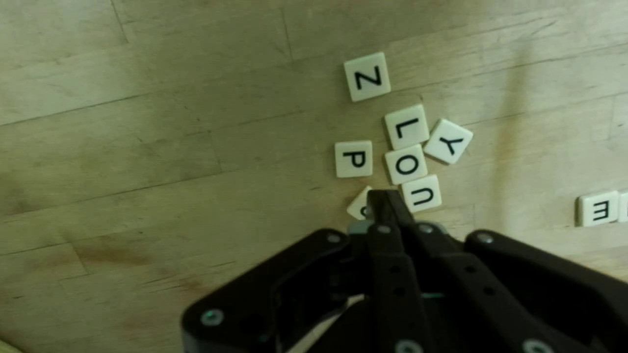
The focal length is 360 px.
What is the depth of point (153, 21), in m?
0.160
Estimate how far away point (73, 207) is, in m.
0.196
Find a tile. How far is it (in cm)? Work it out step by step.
Location: (365, 69)
Endpoints: (362, 56), (372, 96)
Apparent size = sqrt((372 - 362)**2 + (96 - 56)**2) = 41 px
Actual size ~ 1.9 cm
Distance = focal length * actual size / apparent size = 360 * 1.9 / 41 = 16.7 cm
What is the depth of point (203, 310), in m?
0.088
